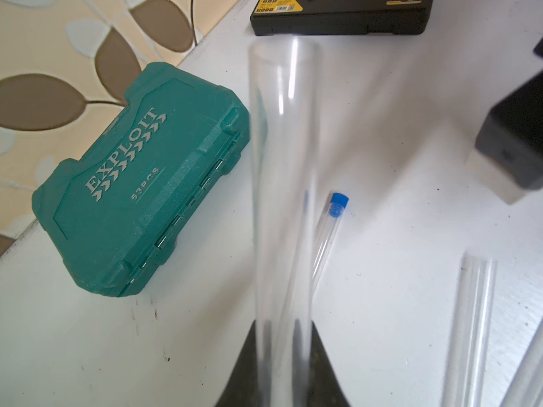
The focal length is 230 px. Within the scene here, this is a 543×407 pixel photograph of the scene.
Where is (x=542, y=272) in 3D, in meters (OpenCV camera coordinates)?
(0.206, 0.049, 0.161)

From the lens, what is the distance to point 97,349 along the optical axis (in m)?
0.255

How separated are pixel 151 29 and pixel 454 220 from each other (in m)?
0.484

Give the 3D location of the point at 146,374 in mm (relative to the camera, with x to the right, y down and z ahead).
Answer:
(-120, 155, 228)

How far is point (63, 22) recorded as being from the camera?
1.013ft

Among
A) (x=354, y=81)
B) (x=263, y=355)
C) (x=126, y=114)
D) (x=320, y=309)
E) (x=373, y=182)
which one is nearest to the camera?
(x=263, y=355)

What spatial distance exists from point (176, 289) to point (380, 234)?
21.5cm

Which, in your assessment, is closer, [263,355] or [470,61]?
[263,355]

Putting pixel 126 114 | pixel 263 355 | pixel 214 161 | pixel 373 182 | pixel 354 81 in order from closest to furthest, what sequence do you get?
pixel 263 355, pixel 373 182, pixel 214 161, pixel 354 81, pixel 126 114

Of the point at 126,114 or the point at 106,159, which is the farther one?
the point at 126,114

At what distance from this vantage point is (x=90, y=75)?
351mm

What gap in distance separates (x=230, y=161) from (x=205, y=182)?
3.8 cm

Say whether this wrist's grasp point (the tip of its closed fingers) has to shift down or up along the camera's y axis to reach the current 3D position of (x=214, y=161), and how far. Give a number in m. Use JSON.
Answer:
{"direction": "up", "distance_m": 0.092}

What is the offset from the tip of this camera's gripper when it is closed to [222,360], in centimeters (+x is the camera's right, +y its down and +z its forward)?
(-4.9, 8.4, 11.5)

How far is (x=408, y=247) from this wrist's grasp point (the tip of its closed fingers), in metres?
0.153

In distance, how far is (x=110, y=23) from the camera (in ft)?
1.115

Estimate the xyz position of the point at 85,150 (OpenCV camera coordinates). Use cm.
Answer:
(-30.1, -8.1, 38.8)

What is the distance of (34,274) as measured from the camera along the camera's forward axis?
12.74 inches

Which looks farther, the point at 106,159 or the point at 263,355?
the point at 106,159

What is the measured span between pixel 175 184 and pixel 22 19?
0.278 meters

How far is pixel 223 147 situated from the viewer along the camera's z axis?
25.2 centimetres

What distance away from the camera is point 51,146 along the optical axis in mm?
358

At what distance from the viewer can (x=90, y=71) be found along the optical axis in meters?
0.349

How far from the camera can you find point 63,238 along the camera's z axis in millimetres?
250

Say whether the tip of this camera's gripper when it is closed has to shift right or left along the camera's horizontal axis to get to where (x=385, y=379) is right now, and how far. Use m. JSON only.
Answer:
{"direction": "right", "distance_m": 0.081}

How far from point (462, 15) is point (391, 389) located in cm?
38.5

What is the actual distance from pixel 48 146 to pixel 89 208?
188mm
